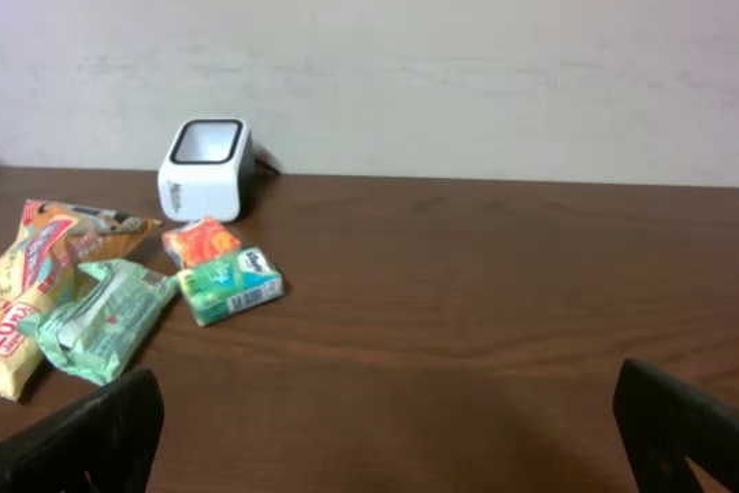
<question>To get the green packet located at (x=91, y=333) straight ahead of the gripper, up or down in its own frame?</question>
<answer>Down.</answer>
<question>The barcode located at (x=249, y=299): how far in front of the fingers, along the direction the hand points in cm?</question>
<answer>23.7 cm.</answer>
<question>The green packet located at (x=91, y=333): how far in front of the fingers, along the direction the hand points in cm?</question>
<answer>17.5 cm.</answer>
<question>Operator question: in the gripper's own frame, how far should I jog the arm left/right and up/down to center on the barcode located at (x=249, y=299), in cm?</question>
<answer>Left: 10.8 cm, then down: 11.9 cm.</answer>
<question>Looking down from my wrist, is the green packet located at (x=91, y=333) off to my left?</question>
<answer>Yes.</answer>
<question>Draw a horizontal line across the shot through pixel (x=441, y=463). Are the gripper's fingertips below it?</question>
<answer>No.</answer>
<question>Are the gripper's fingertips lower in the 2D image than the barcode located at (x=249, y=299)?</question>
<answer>Yes.</answer>
